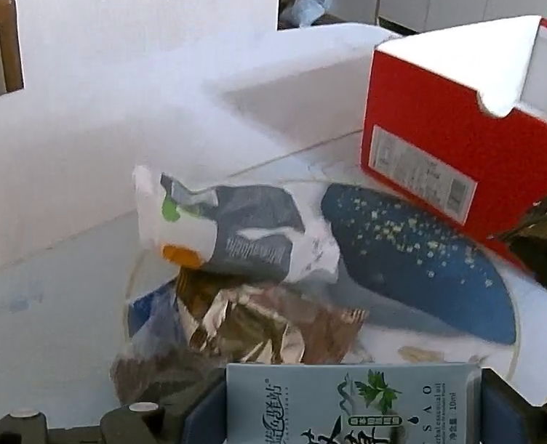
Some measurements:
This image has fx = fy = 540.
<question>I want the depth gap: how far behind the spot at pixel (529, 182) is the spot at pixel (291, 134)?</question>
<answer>Around 17.5 cm.</answer>
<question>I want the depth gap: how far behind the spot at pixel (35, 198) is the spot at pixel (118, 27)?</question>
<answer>Around 79.0 cm.</answer>
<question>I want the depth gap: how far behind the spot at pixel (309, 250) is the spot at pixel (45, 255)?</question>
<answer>Around 5.7 cm.</answer>
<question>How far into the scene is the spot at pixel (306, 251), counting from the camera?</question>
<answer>Around 30.3 cm.</answer>
